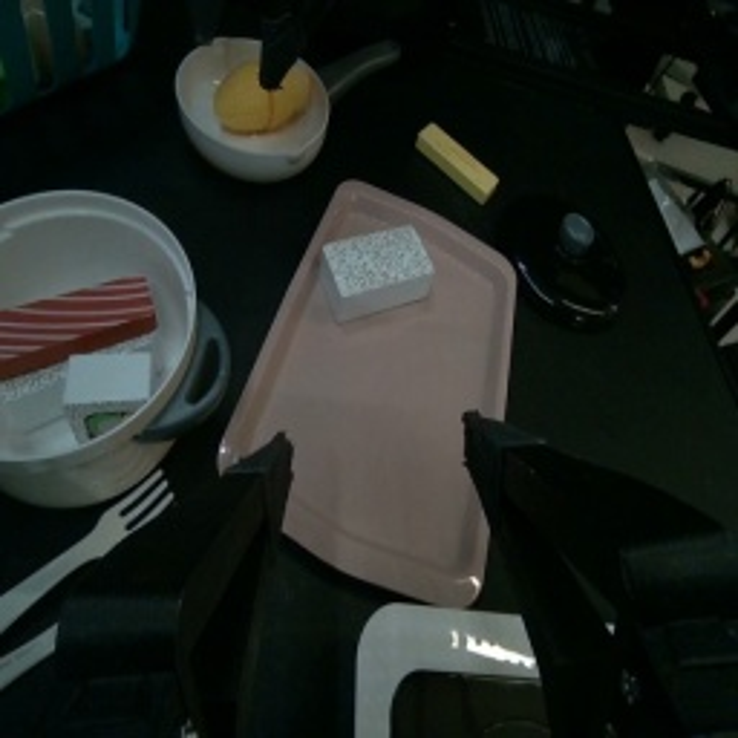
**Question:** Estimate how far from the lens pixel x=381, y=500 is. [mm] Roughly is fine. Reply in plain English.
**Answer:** Close to 250 millimetres.

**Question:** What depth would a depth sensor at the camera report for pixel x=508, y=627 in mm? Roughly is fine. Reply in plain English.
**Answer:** Roughly 205 millimetres from the viewpoint.

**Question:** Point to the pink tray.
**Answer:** x=390, y=376

